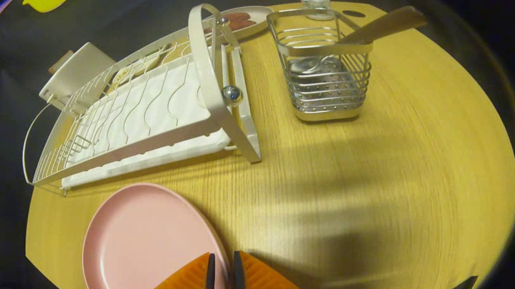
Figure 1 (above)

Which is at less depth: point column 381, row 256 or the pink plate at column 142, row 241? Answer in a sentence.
Of point column 381, row 256 and the pink plate at column 142, row 241, the lower depth value goes to point column 381, row 256.
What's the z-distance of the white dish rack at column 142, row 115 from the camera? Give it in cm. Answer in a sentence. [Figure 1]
The camera is separated from the white dish rack at column 142, row 115 by 29.0 centimetres.
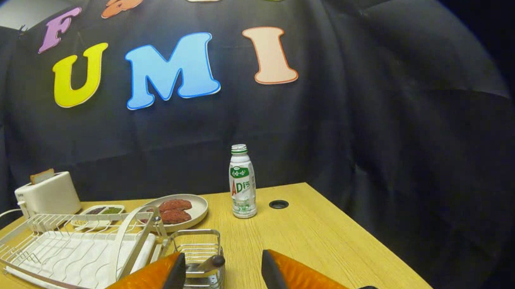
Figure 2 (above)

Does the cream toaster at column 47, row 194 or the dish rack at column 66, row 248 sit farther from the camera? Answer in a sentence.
Ranking the cream toaster at column 47, row 194 and the dish rack at column 66, row 248 by depth, the farther comes out as the cream toaster.
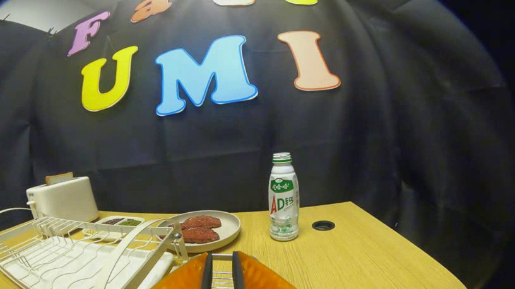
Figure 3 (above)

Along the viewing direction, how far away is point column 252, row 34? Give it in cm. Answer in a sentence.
Point column 252, row 34 lies at roughly 65.3 centimetres from the camera.
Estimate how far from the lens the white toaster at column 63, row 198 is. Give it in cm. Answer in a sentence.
The camera is separated from the white toaster at column 63, row 198 by 36.5 centimetres.
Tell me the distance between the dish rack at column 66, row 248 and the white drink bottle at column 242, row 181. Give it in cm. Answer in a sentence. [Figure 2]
The distance of the dish rack at column 66, row 248 from the white drink bottle at column 242, row 181 is about 46.9 centimetres.
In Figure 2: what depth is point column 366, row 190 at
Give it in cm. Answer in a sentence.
Point column 366, row 190 is at a depth of 72.0 centimetres.
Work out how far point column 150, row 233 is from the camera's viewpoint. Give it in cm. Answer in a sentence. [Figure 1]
Seen from the camera, point column 150, row 233 lies at a depth of 16.9 centimetres.
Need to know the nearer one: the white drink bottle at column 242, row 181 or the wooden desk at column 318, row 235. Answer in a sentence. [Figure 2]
Between the white drink bottle at column 242, row 181 and the wooden desk at column 318, row 235, the lens is nearest to the wooden desk.
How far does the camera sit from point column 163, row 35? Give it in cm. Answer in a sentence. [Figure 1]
The range from the camera to point column 163, row 35 is 56.1 centimetres.
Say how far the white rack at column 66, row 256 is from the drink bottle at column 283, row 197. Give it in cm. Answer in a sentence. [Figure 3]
Measured point to point, the white rack at column 66, row 256 and the drink bottle at column 283, row 197 are 47.5 centimetres apart.
